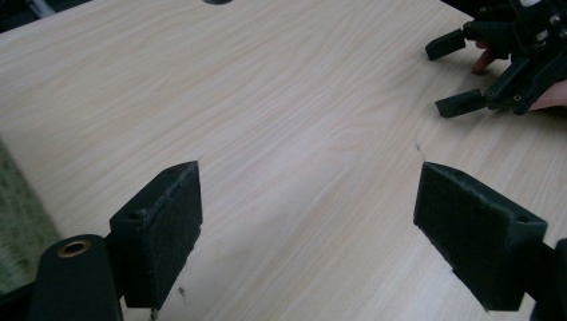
> Please tell me the depth of point <536, 80> as seen from the camera. Roughly is fine.
26 cm
> What's the camera depth reading for point <187, 296>? Roughly is fine.
20 cm
> Nearer to camera: point <544, 199>, or point <317, 238>?
point <317, 238>
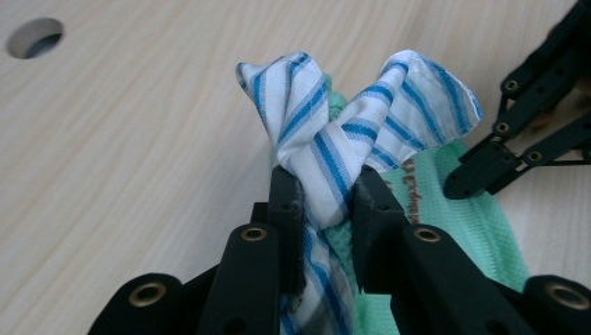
> Please tell me the depth of point <386, 226> as seen from the camera. Roughly is fine.
8 cm
> What's the camera depth reading for point <133, 115>? Roughly is fine.
23 cm
> Nearer to camera: point <382, 189>, or point <169, 34>?
point <382, 189>
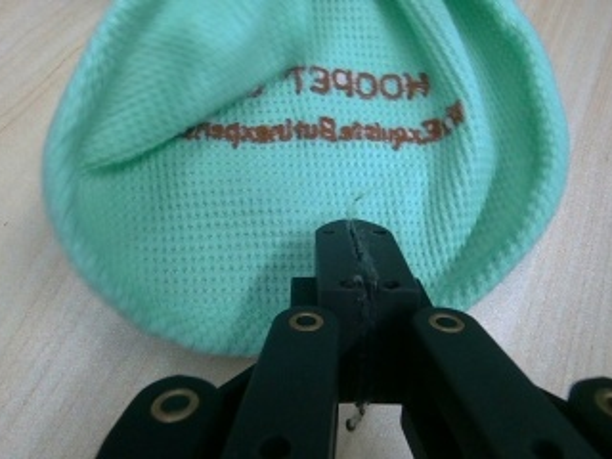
> Please tell me the depth of point <31, 83> as seen from the camera. Roughly is fine.
12 cm
> What's the camera depth reading for point <33, 264>? Roughly is fine.
11 cm
> Nearer to camera: point <415, 410>, or point <209, 87>?
point <415, 410>
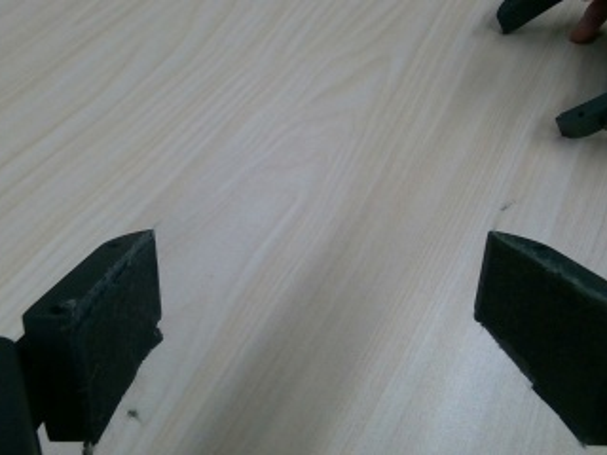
> Please tell me the depth of point <211, 241> as seen from the camera. Roughly is fine.
20 cm
> What's the camera depth reading for point <133, 205>? Roughly is fine.
21 cm
> Nearer to camera: point <566, 296>, or point <110, 86>?
point <566, 296>
